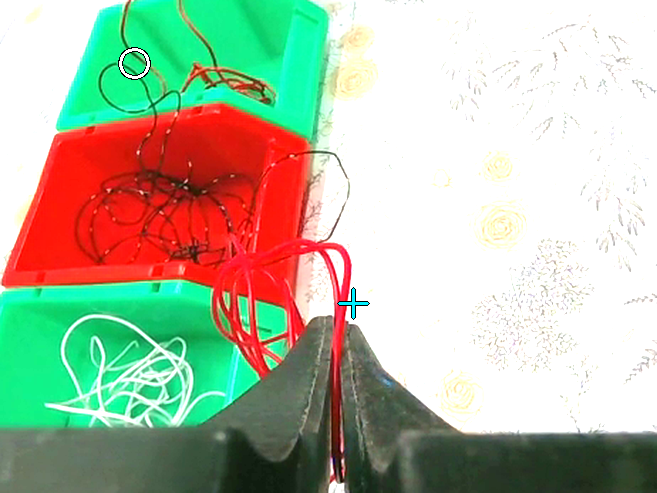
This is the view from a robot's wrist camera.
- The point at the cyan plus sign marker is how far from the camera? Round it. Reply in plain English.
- I'd say 14 inches.
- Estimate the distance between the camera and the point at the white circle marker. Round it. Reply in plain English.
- About 19 inches.
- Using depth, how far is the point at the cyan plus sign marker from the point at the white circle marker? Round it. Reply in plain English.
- They're about 11 inches apart.
